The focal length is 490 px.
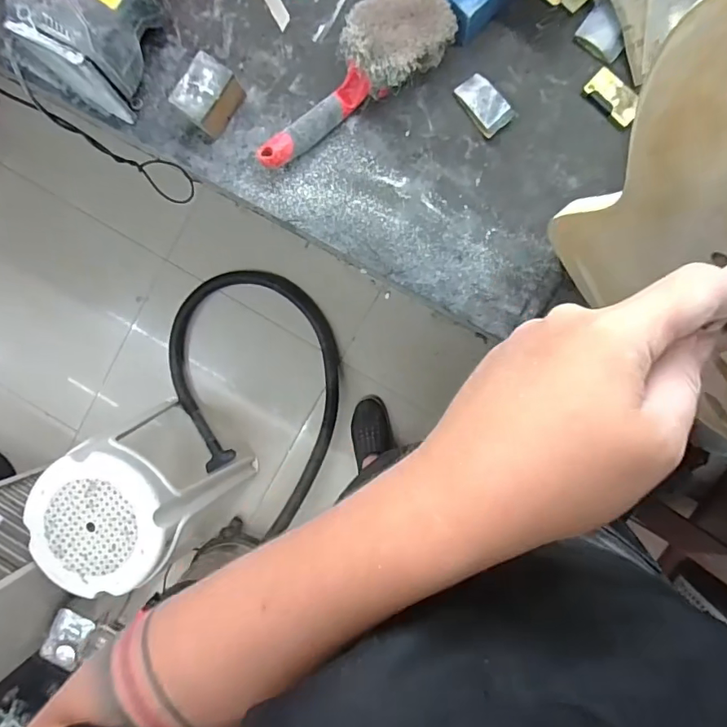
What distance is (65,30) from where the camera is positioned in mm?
554

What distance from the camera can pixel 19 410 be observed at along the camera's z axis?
1620 mm

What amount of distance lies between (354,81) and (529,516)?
1.936ft

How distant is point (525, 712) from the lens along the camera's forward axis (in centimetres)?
20.1

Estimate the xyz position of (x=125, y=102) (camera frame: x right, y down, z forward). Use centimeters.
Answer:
(-31.0, -33.9, 63.3)

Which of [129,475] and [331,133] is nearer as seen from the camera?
[331,133]

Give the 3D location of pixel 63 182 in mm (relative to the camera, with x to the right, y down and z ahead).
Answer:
(-854, -517, 1388)

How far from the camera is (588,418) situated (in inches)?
7.03

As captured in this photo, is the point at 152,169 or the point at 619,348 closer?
the point at 619,348

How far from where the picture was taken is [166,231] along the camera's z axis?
1432 mm

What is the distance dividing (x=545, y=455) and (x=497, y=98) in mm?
546

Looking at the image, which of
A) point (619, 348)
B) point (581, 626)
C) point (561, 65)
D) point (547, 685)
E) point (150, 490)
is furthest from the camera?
point (150, 490)

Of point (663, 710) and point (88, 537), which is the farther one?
point (88, 537)

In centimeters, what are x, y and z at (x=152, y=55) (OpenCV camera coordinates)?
(-28.1, -41.1, 64.9)

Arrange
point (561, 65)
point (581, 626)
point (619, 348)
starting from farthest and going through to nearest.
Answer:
point (561, 65)
point (581, 626)
point (619, 348)

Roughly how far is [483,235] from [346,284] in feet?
2.662

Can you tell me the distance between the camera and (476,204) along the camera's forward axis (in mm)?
615

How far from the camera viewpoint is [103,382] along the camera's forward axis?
1498 mm

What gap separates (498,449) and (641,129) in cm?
21.8

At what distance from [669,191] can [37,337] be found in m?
1.647

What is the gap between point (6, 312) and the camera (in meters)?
1.439

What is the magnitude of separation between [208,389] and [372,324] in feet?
1.712

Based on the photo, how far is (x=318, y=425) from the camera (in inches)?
53.41
